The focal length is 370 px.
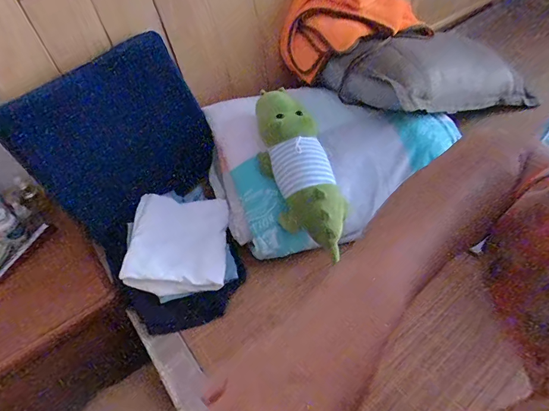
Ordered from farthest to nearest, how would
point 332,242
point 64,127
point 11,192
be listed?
point 11,192 → point 64,127 → point 332,242

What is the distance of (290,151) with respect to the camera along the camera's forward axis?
0.728 meters

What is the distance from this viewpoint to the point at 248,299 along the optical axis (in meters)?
0.753

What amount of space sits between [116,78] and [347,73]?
1.753ft

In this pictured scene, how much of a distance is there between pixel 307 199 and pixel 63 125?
55.8 centimetres

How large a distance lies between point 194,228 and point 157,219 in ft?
0.284

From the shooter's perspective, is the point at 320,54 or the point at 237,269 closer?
the point at 237,269

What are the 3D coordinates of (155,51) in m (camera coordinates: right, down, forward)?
(-0.269, -0.349, 0.830)

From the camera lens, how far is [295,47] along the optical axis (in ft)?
3.169

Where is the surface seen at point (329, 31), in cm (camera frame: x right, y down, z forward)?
(13.7, -43.1, 90.5)

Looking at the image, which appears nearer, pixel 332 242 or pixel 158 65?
pixel 332 242

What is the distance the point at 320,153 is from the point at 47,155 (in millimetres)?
586

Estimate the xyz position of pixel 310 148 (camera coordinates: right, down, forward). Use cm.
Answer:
(7.2, -11.4, 73.4)

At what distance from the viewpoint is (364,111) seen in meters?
0.880

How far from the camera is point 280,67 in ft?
3.336

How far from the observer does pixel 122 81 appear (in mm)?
832

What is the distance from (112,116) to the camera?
0.845 metres

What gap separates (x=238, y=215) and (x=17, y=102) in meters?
0.500

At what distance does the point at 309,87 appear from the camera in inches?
38.51

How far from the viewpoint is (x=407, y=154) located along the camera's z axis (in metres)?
0.855

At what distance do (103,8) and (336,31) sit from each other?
0.527 metres

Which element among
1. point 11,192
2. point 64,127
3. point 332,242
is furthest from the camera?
point 11,192

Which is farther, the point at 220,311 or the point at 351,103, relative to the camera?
the point at 351,103
